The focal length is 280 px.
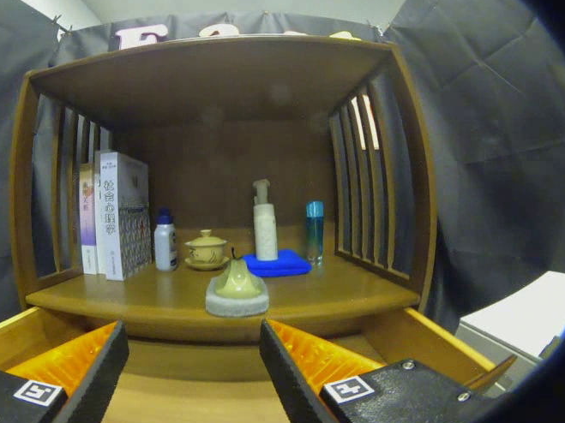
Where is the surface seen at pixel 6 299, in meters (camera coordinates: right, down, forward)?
(-0.873, 0.365, 0.547)

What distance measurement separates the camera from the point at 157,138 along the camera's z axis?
0.61 m

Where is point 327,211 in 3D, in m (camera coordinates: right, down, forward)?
(0.111, 0.001, 0.672)

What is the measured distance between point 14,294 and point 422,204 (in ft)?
3.73

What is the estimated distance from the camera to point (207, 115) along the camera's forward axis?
571 millimetres

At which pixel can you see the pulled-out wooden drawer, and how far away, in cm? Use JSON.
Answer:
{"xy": [195, 410], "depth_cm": 22.7}

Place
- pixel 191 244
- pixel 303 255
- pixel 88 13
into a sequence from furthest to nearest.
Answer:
pixel 88 13, pixel 303 255, pixel 191 244

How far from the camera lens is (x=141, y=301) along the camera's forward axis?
1.045ft

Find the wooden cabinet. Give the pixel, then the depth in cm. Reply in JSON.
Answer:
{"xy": [405, 169], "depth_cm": 110.8}

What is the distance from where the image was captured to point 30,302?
24.2 cm

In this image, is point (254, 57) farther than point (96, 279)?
No

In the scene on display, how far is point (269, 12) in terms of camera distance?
3.864ft

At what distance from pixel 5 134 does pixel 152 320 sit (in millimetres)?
1008

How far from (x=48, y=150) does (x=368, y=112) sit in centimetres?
108.9

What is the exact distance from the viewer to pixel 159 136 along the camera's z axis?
1.993 feet

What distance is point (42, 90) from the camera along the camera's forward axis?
0.937 feet

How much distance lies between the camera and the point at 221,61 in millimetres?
349

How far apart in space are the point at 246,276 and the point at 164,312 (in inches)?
4.37

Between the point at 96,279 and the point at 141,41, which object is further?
the point at 141,41
